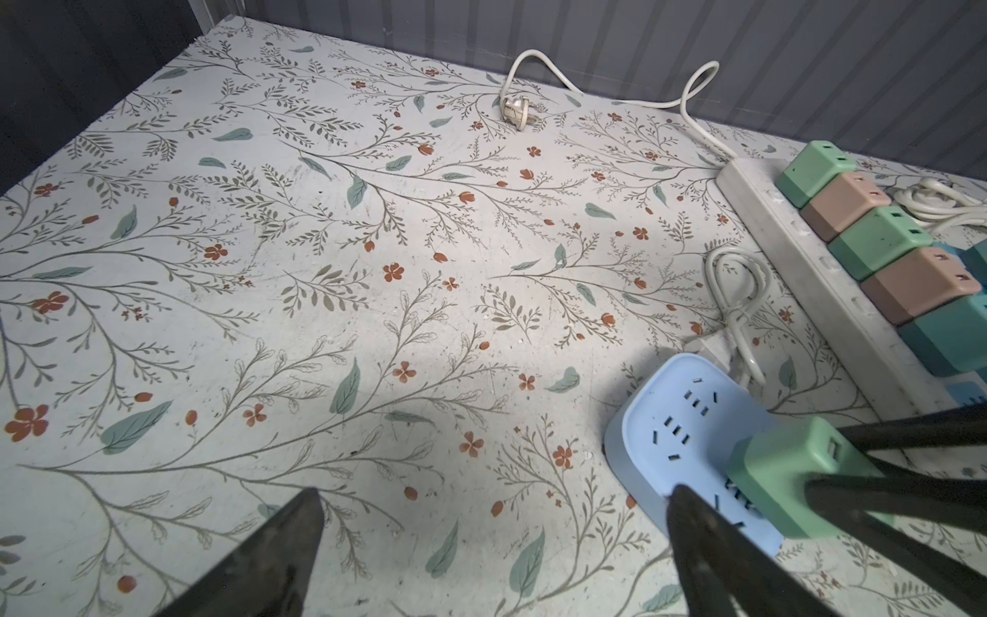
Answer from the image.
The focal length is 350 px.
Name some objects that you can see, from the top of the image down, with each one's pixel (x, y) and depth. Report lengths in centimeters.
- white cable: [734, 315], 28.5 cm
- white power strip: [896, 384], 25.5 cm

